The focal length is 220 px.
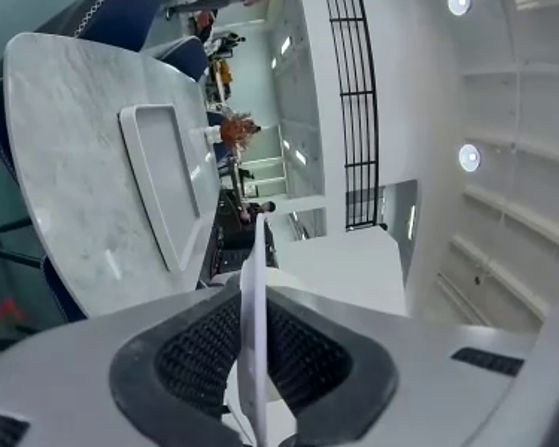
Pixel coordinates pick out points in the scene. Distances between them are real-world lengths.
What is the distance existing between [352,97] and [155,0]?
4407mm

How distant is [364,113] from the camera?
4.052m

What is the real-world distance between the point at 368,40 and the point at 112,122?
488.6 cm

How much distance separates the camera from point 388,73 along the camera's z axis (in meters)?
3.659

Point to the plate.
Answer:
[252,265]

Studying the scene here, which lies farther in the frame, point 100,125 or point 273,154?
point 273,154

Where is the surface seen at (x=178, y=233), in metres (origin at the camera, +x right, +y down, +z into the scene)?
(-0.257, 0.032, 0.547)

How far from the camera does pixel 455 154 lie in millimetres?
4484

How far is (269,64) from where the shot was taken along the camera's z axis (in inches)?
236.93

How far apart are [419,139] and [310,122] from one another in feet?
7.888

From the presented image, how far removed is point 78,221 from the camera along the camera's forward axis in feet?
0.731

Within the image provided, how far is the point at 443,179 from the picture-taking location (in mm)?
4792

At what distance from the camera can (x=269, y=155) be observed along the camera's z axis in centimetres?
706.3

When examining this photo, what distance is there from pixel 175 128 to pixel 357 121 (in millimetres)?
4378

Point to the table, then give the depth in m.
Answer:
(64, 164), 0.197 m

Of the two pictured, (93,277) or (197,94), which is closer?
(93,277)

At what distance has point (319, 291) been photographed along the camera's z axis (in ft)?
12.452

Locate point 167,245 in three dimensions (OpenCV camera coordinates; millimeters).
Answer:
(-234, 53, 449)

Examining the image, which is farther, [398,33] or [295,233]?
[295,233]
